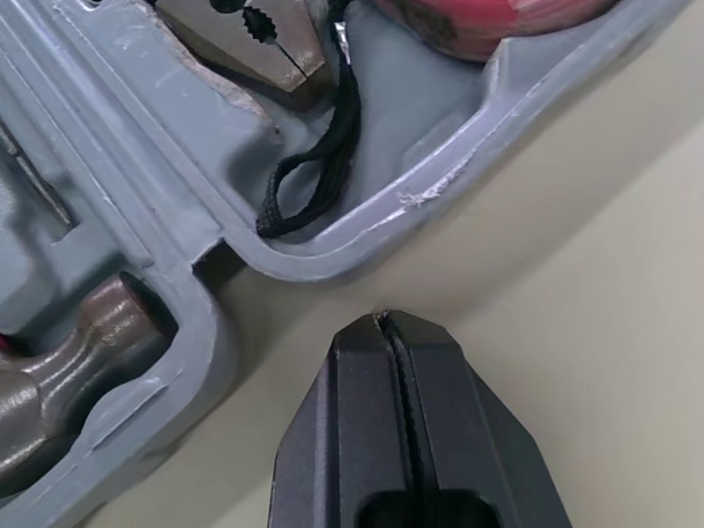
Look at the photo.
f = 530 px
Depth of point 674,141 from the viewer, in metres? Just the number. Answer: 0.105
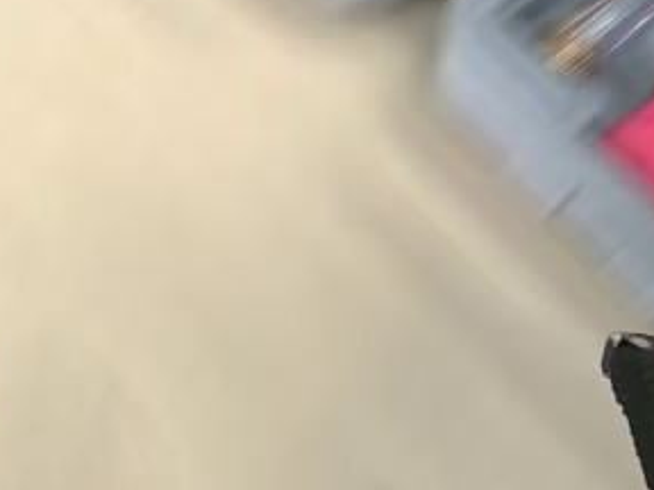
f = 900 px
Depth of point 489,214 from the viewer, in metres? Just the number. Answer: 0.168
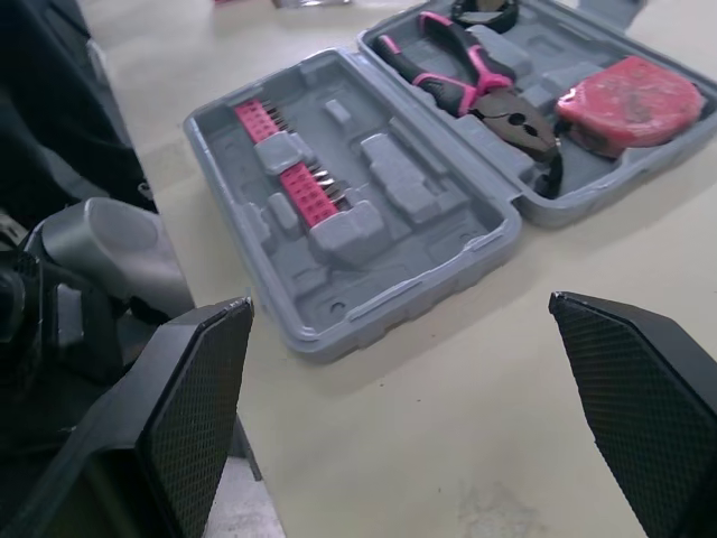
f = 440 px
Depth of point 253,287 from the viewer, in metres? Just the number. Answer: 0.224
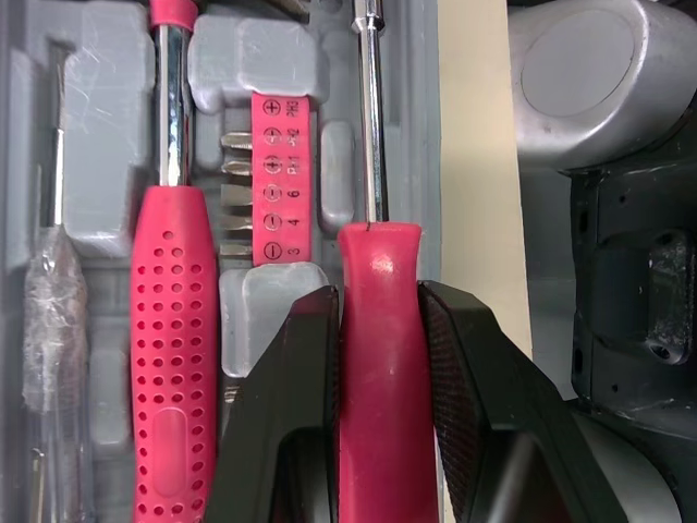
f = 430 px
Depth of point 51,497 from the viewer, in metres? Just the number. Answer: 0.110
